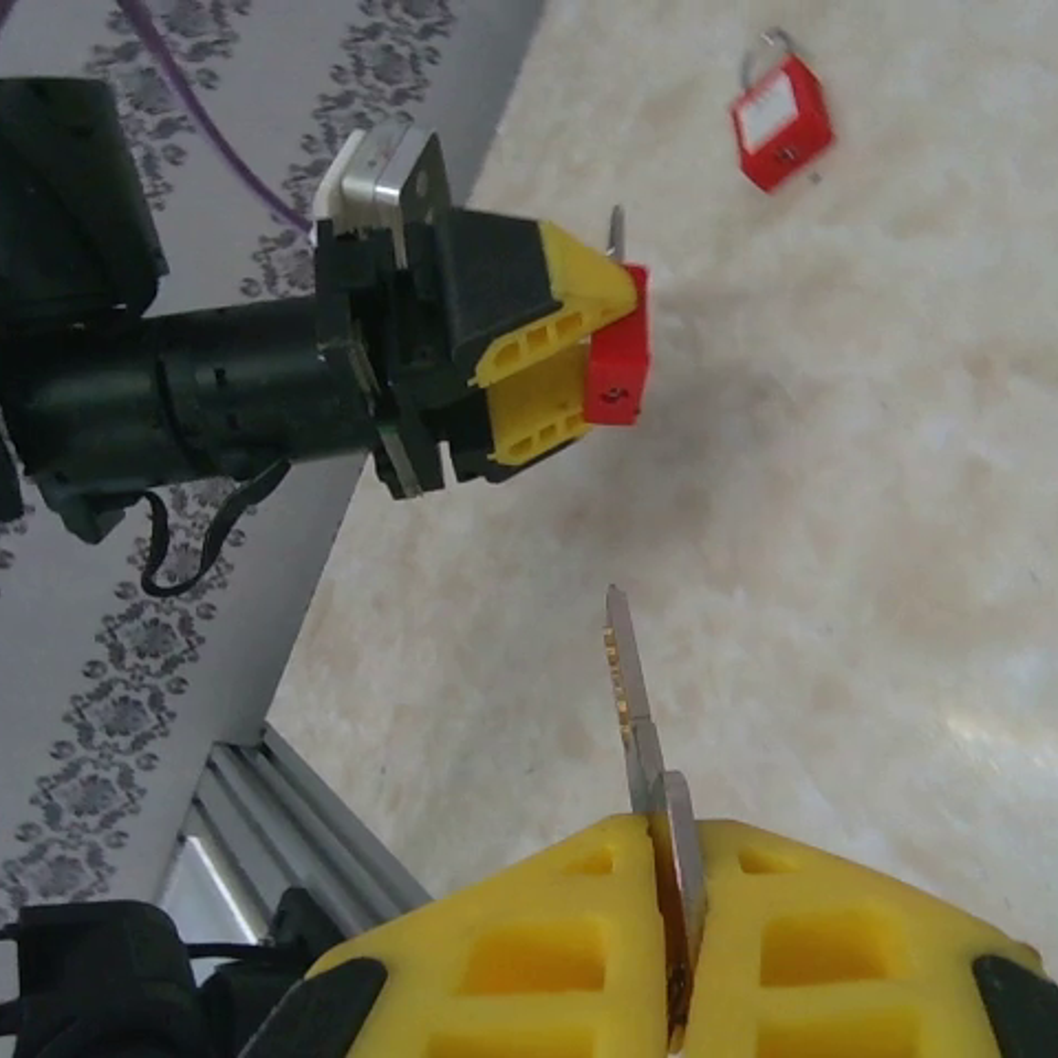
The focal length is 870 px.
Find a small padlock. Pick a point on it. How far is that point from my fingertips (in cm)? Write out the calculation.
Where the fingertips would meet: pixel (660, 865), depth ≈ 9.3 cm
Small padlock: pixel (783, 131), depth ≈ 37.2 cm
Ahead = object depth - fingertip depth = 37.2 - 9.3 = 27.9 cm
Right of the fingertips ≈ 5.5 cm
Down from the fingertips ≈ -21.1 cm
Total distance = √(ahead² + right² + down²) = √(27.9² + 5.5² + (-21.1)²) = 35.4 cm
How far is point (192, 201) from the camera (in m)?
0.610
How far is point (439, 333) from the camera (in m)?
0.274
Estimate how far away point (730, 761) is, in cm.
31.0
